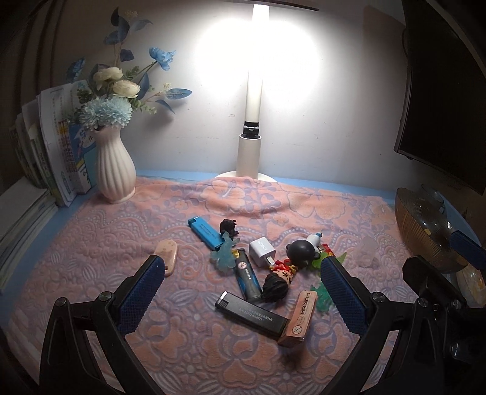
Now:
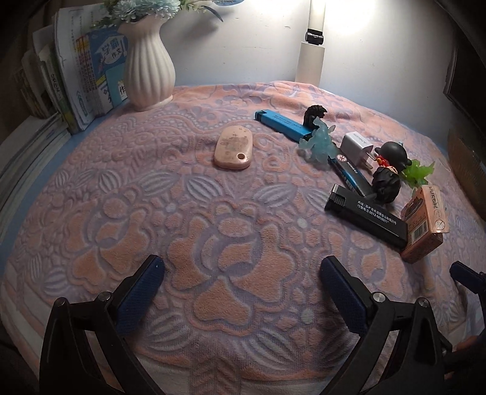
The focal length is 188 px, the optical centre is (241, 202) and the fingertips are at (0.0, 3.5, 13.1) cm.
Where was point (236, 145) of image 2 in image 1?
[164, 258]
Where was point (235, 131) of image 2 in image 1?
[165, 245]
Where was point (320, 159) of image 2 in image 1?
[222, 269]
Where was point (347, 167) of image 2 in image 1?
[244, 274]
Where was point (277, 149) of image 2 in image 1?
[194, 259]
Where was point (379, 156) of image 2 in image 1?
[278, 260]
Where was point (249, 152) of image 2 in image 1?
[171, 264]
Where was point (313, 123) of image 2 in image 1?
[223, 236]
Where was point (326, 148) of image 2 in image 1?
[226, 261]
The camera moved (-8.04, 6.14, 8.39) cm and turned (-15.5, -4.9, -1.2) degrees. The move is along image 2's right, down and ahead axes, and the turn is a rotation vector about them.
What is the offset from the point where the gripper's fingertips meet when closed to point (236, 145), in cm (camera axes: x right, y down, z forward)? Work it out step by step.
Match in image 1: (164, 258)
Lens distortion: too large to triangulate
Depth ≈ 17.0 cm
Right of the camera ≈ -0.4 cm
Down from the camera ≈ -5.4 cm
Offset = (right, down, depth) - fingertips = (-0.4, -5.4, 17.0) - (0.0, 3.5, 13.1) = (-0.4, -8.9, 3.9) cm
Between the fingers? no
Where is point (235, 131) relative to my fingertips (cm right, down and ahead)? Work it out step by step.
Match in image 1: (165, 245)
Lens distortion: too large to triangulate
Depth ≈ 18.1 cm
Right of the camera ≈ -0.5 cm
Down from the camera ≈ -7.3 cm
Offset = (right, down, depth) - fingertips = (-0.5, -7.3, 18.1) - (0.0, 3.5, 13.1) = (-0.5, -10.8, 5.0) cm
Between the fingers? no
